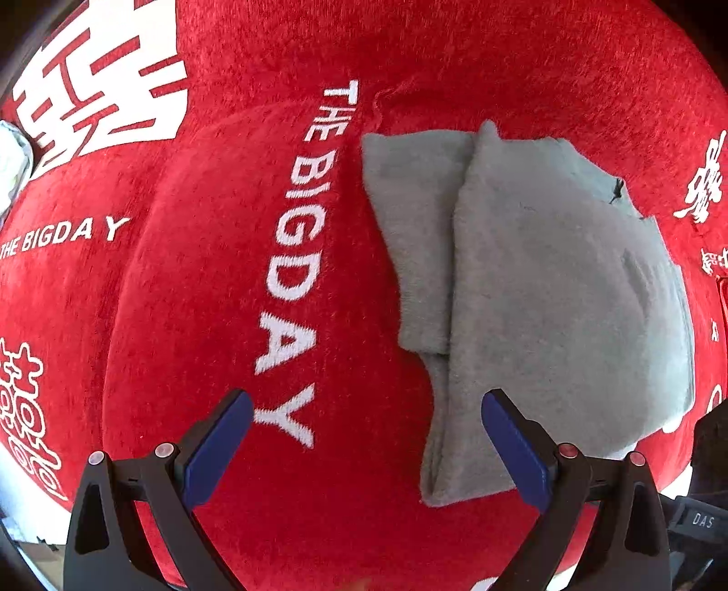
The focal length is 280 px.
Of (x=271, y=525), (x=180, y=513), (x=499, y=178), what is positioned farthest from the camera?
(x=499, y=178)

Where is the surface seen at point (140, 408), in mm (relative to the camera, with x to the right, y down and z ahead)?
(-165, 72, 152)

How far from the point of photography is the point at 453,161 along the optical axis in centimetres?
18.5

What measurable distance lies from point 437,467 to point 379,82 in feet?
1.02

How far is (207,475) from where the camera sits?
0.07 meters

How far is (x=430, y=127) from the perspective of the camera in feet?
0.70

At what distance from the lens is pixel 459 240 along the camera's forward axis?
16.3cm

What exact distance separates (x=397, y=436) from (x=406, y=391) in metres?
0.03

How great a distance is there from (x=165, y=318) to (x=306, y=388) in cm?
11.7

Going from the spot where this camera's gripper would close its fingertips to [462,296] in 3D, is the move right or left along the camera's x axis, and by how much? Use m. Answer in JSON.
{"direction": "right", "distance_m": 0.055}

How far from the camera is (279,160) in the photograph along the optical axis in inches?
7.81

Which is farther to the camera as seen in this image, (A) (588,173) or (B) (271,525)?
(A) (588,173)

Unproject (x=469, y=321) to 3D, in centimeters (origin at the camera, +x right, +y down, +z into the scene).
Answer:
(5.9, 0.6, 15.0)

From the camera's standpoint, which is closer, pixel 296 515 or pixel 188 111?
pixel 296 515

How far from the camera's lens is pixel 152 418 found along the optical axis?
0.15 meters

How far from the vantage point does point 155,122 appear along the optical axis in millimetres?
218

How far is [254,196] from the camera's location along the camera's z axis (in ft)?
0.62

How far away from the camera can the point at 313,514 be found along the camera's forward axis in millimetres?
137

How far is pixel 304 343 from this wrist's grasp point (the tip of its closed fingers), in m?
0.05

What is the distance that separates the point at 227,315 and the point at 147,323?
78 millimetres

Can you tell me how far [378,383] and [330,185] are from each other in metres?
0.14

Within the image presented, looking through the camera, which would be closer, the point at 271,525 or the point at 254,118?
the point at 271,525

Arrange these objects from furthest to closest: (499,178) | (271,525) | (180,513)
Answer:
(499,178) → (271,525) → (180,513)

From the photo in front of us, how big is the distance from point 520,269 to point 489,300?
0.129ft

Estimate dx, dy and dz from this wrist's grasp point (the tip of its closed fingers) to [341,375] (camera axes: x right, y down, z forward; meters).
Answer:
(-0.012, 0.001, 0.024)

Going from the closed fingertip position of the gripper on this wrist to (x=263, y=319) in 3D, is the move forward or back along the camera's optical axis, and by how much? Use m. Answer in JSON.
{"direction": "forward", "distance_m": 0.032}

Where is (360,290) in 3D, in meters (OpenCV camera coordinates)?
(-0.002, -0.012, 0.166)
